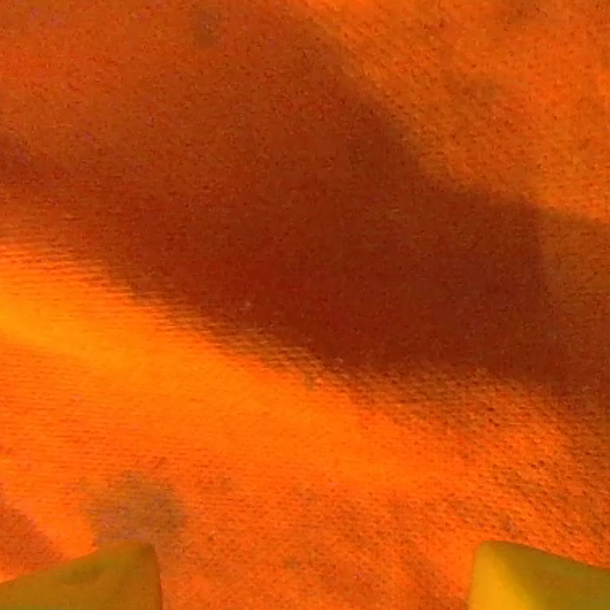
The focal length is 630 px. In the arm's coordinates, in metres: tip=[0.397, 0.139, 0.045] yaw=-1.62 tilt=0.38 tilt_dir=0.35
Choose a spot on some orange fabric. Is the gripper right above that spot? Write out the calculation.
Orange fabric: pixel (313, 270)
Where the gripper would land: (336, 503)
Offset right in the image ≈ -0.003 m
Offset up in the image ≈ 0.045 m
Image right, in the arm's axes = (cos(yaw), sin(yaw)) = (cos(-1.62), sin(-1.62)) = (-0.049, -0.999)
Image up, in the arm's axes = (-sin(yaw), cos(yaw)) = (0.999, -0.049)
Move = offset right × image right + offset up × image up = -0.003 × (-0.049, -0.999) + 0.045 × (0.999, -0.049) = (0.045, 0.001) m
New position = tip + move = (0.397, 0.139) + (0.045, 0.001) = (0.442, 0.140) m
Length of the move = √(0.045² + 0.001²) = 0.045 m
Lined up (within 0.02 m)? 0.045 ≥ 0.02, so no
